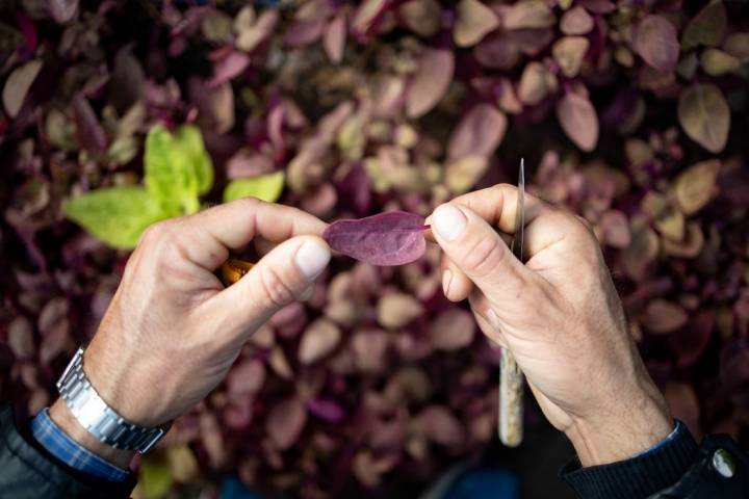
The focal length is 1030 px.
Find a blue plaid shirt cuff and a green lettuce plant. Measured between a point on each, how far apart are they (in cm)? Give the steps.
Blue plaid shirt cuff: at (73, 450), depth ≈ 61.8 cm
Green lettuce plant: at (162, 189), depth ≈ 75.8 cm
Gap across the image ≈ 16.7 cm
Depth gap = 75.8 − 61.8 = 14.0 cm
Straight-line distance = √(gap across the image² + depth gap²) = √(16.7² + 14.0²) = 21.8 cm
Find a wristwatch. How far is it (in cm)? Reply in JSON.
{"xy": [102, 412], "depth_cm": 61.4}
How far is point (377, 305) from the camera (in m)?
0.80
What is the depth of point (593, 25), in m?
0.74
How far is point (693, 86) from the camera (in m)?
0.76
